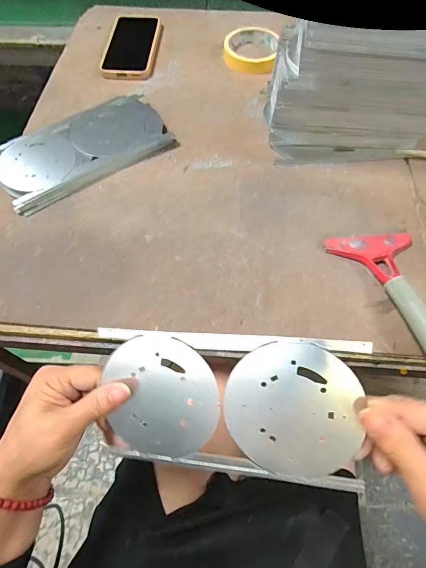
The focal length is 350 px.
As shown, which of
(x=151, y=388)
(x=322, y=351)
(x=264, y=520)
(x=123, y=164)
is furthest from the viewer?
(x=123, y=164)

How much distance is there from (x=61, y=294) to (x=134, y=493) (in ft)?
0.773

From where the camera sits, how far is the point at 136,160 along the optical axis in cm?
46.2

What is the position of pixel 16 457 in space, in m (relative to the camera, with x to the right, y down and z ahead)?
(-0.140, 0.124, 0.250)

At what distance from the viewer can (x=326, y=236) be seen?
1.352ft

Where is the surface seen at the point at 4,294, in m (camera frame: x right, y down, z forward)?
(-0.225, 0.011, 0.377)

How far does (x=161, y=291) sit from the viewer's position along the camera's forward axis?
1.234 ft

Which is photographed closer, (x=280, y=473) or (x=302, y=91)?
(x=280, y=473)

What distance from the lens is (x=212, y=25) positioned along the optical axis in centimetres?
60.9

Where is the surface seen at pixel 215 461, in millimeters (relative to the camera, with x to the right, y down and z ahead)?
(2, 131, 259)

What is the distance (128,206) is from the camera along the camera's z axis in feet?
1.417

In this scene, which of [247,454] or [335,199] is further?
[335,199]

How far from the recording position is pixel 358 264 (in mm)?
395

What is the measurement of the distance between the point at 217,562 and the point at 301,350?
0.288m

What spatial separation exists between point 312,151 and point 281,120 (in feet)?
0.219

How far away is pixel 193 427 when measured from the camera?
263mm

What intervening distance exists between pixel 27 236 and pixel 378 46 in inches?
16.78

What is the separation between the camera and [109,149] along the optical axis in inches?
17.97

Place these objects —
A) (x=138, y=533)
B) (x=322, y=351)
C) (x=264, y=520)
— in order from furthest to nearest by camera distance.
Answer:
(x=264, y=520) > (x=138, y=533) > (x=322, y=351)

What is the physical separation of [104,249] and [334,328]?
10.55 inches

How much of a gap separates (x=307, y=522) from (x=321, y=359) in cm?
30.0

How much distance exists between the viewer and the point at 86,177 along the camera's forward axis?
0.444 metres

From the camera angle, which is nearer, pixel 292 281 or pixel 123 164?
pixel 292 281
